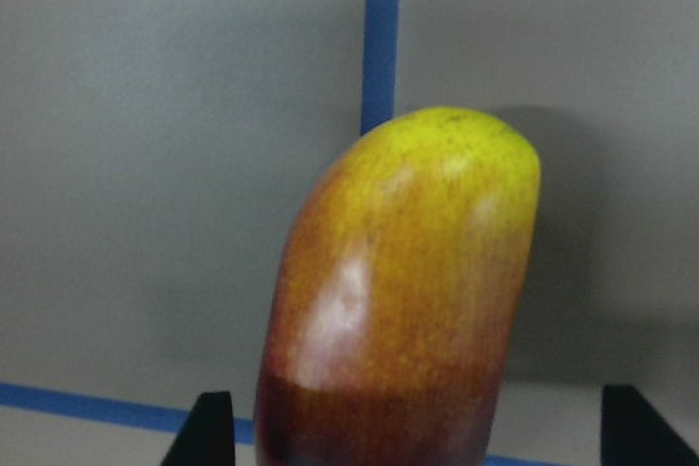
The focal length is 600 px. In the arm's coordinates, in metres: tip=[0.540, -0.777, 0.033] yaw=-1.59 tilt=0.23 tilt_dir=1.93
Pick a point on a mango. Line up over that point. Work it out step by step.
Mango: at (402, 313)
Spot straight below the gripper: (412, 401)
Error right in the image ≈ 0.001 m
Error up in the image ≈ 0.034 m
Image right, in the arm's axes = (cos(yaw), sin(yaw)) = (cos(-1.59), sin(-1.59)) = (-0.019, -1.000)
Image up, in the arm's axes = (-sin(yaw), cos(yaw)) = (1.000, -0.019)
Move = error right * image right + error up * image up = 0.001 * (-0.019, -1.000) + 0.034 * (1.000, -0.019) = (0.034, -0.002) m
New position = tip + move = (0.540, -0.777) + (0.034, -0.002) = (0.574, -0.779) m
Length of the move = sqrt(0.034^2 + (-0.002)^2) = 0.034 m
Lined up before the move (within 0.02 m)? 0.034 >= 0.02, so no
